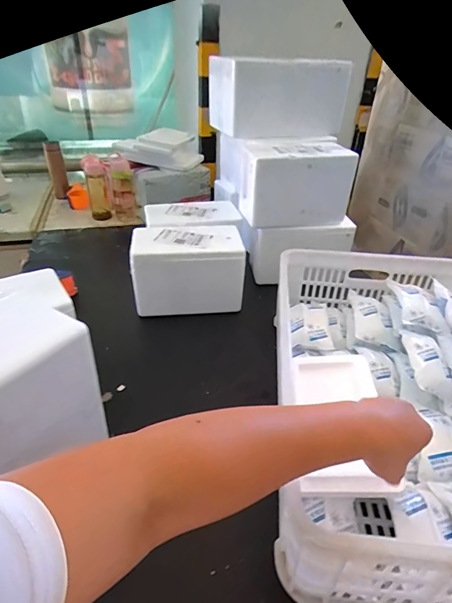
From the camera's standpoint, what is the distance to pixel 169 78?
182.8 cm

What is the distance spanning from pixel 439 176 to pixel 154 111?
1.463m

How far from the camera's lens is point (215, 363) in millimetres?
927

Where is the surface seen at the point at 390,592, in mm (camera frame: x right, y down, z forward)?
(179, 317, 398)

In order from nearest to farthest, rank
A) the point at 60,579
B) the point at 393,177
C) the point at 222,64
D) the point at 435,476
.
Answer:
the point at 60,579, the point at 435,476, the point at 222,64, the point at 393,177

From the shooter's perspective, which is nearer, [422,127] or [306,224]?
[306,224]

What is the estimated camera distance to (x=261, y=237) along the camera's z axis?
0.927 m

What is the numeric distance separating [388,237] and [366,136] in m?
0.433

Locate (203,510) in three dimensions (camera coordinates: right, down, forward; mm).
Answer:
(-14, 134, 236)

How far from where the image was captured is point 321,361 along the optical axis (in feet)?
2.142

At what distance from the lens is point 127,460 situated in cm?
21.0

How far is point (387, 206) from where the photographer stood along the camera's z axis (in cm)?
156.1

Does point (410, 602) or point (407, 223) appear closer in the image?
point (410, 602)

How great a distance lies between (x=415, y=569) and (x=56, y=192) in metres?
1.611

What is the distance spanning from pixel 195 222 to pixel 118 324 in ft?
1.031

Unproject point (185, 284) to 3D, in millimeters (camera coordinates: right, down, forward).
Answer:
(-93, -40, 832)

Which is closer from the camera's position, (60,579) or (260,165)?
(60,579)

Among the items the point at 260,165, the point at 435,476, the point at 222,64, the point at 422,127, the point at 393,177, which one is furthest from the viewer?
the point at 393,177

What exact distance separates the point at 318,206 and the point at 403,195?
0.749 m

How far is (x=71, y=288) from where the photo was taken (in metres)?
0.922

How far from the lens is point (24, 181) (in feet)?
6.110

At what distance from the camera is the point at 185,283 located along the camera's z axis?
832mm

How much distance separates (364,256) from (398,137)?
949 millimetres
